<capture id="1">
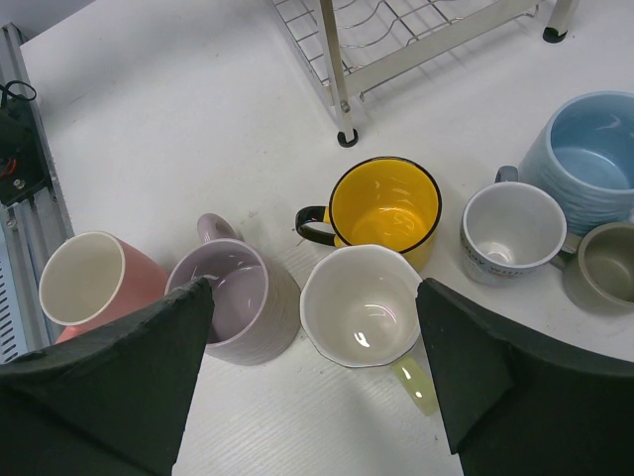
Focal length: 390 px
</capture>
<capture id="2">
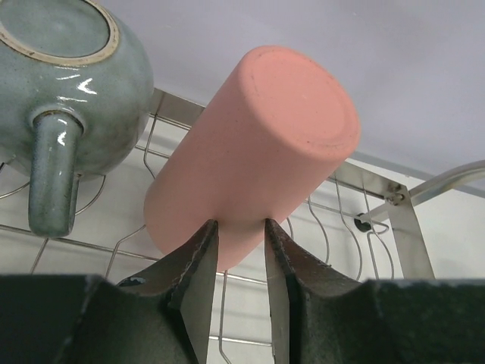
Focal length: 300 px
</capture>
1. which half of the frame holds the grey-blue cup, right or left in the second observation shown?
left
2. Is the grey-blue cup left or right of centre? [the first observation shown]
right
